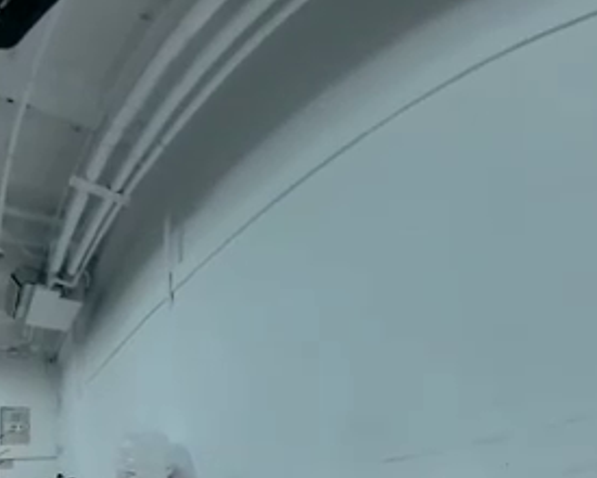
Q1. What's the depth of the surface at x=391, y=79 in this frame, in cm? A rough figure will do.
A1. 126 cm

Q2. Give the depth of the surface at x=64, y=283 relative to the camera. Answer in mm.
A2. 2674 mm

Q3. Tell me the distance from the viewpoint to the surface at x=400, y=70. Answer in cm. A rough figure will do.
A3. 125 cm

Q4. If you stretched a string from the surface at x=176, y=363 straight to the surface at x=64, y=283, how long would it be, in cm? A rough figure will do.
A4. 178 cm

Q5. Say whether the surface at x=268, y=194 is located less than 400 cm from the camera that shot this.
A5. Yep

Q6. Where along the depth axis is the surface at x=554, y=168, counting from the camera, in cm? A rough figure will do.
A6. 71 cm

